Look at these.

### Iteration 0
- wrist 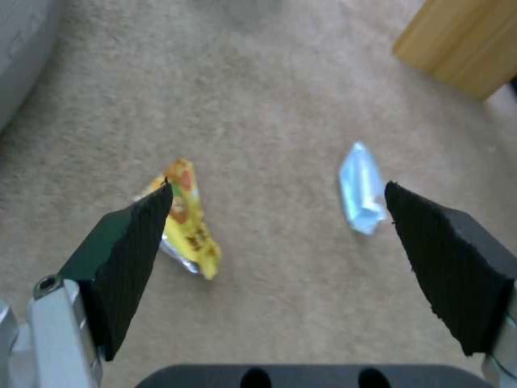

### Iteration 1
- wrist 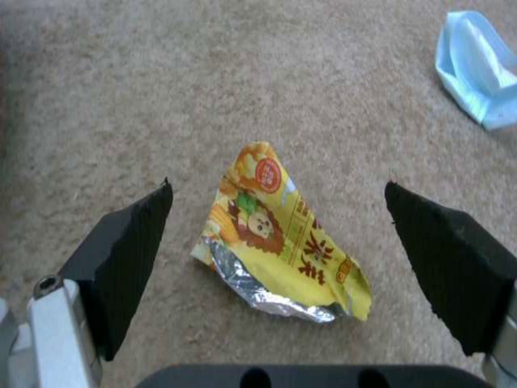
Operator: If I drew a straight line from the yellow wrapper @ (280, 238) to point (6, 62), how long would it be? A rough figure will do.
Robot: 269 mm
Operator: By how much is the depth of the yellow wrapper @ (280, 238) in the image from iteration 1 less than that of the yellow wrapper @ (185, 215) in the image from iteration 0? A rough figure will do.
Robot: 127 mm
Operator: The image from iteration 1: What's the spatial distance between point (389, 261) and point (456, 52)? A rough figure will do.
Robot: 209 mm
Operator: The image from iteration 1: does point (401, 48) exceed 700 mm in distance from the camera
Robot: no
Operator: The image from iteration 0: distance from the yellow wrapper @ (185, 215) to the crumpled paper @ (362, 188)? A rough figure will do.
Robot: 263 mm
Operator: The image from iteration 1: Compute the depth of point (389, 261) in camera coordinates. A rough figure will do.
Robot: 198 mm
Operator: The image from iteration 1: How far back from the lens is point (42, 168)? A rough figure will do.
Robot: 188 mm
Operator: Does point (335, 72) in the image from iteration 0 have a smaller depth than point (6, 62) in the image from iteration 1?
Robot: no
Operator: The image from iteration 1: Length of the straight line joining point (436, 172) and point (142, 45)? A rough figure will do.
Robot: 302 mm
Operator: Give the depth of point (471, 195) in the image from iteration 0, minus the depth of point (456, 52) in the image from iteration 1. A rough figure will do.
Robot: 332 mm
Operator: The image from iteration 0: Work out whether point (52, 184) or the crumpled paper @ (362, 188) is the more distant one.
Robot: the crumpled paper @ (362, 188)
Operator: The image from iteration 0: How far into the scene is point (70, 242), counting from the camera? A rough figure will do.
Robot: 261 mm
